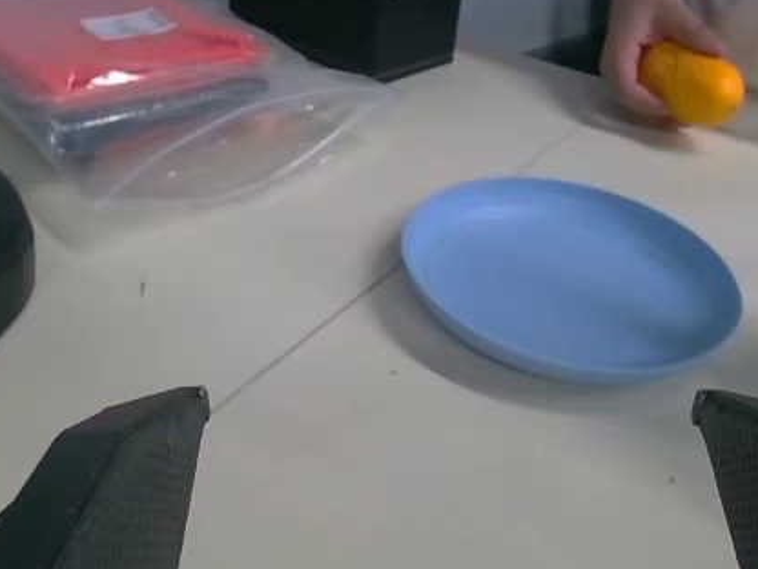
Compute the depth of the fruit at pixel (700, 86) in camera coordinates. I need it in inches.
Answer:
Roughly 22.2 inches.
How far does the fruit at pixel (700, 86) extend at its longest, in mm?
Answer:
It measures roughly 88 millimeters.
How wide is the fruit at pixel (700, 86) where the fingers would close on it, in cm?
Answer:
Looks like 5.2 centimeters.
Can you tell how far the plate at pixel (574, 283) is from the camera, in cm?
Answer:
Depth: 41.3 centimeters.
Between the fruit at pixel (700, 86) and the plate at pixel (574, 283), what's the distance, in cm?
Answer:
Looks like 27.0 centimeters.
